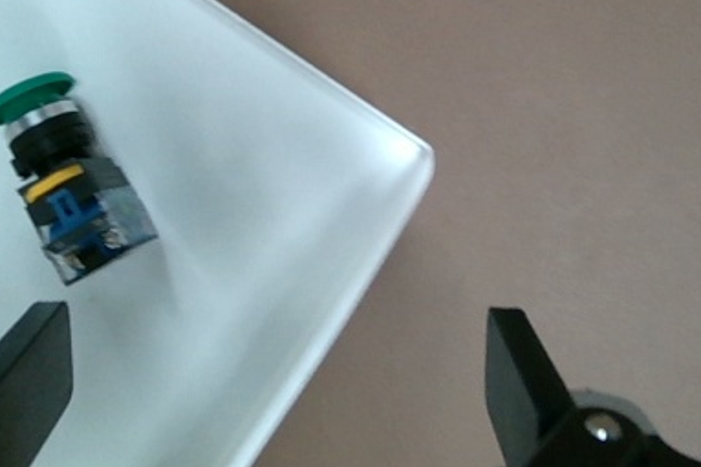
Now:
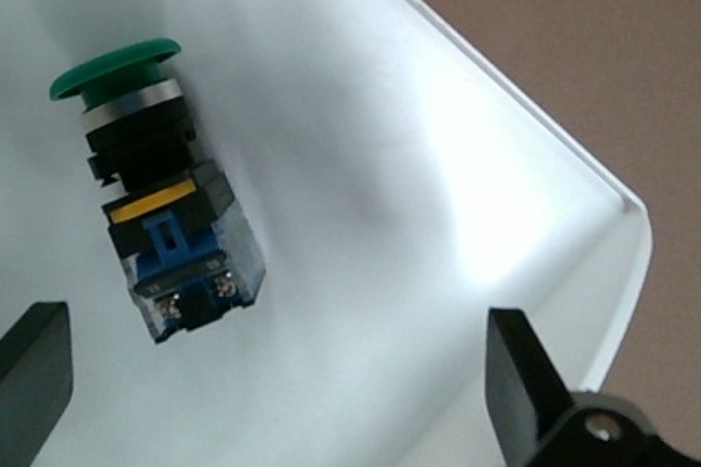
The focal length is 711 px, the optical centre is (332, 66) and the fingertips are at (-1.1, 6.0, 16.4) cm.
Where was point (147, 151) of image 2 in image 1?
[48, 149]
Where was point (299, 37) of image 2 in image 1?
[163, 60]
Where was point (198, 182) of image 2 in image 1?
[85, 166]
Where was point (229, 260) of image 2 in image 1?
[111, 219]
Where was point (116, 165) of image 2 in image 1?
[29, 163]
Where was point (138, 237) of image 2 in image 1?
[46, 210]
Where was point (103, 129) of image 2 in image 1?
[18, 138]
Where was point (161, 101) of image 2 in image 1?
[59, 114]
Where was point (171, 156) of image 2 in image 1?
[67, 151]
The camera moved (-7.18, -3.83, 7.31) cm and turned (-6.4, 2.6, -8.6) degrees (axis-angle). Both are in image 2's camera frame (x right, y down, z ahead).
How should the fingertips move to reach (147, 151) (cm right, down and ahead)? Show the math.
Match in image 1: (48, 149)
Lens distortion: small
With the camera's turn undone = (48, 149) rotated by (6.4, -2.6, 8.6) degrees = (8, 24)
Shift in x = 8 - 147 = -139 px
Pixels from centre = 8 - 332 = -324 px
Depth = (focal length * move right - pixels from centre * move ahead) / shift = (711 * (-7.18) - (-324) * 7.31) / (-139) = (-5104.98 - (-2368.44)) / (-139) = -2736.54 / (-139) = 19.7 cm
Right of the camera = (x - centre x) * depth / focal length = (147 - 332) * 19.7 / 711 = -5.1 cm
Down from the camera = (y - centre y) * depth / focal length = (151 - 66) * 19.7 / 711 = 2.4 cm
Offset = (right, down, depth) - fingertips = (-5.1, 2.4, 19.7) - (-1.1, 6.0, 16.4) = (-4.0, -3.6, 3.3) cm
Is that point where the fingertips would close? no
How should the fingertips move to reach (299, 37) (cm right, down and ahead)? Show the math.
Match in image 1: (163, 60)
Lens distortion: small
With the camera's turn undone = (163, 60) rotated by (6.4, -2.6, 8.6) degrees = (136, -48)
Shift in x = 136 - 299 = -163 px
Pixels from centre = 136 - 332 = -196 px
Depth = (focal length * move right - pixels from centre * move ahead) / shift = (711 * (-7.18) - (-196) * 7.31) / (-163) = (-5104.98 - (-1432.76)) / (-163) = -3672.22 / (-163) = 22.5 cm
Right of the camera = (x - centre x) * depth / focal length = (299 - 332) * 22.5 / 711 = -1.0 cm
Down from the camera = (y - centre y) * depth / focal length = (37 - 66) * 22.5 / 711 = -0.9 cm
Offset = (right, down, depth) - fingertips = (-1.0, -0.9, 22.5) - (-1.1, 6.0, 16.4) = (0.1, -6.9, 6.1) cm
Is that point where the fingertips would close? no
